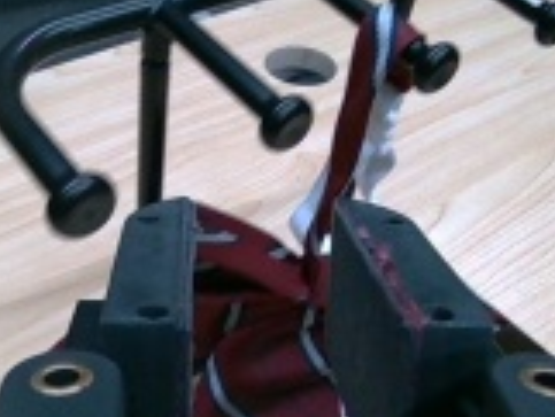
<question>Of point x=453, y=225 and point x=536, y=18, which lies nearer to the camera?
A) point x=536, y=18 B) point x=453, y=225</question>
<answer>A)</answer>
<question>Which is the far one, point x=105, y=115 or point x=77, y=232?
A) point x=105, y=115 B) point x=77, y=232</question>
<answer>A)</answer>
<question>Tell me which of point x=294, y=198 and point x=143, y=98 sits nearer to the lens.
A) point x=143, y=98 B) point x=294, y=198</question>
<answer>A)</answer>
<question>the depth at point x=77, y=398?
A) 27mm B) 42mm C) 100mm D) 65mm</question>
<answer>D)</answer>
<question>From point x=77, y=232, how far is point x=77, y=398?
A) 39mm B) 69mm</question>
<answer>B)</answer>
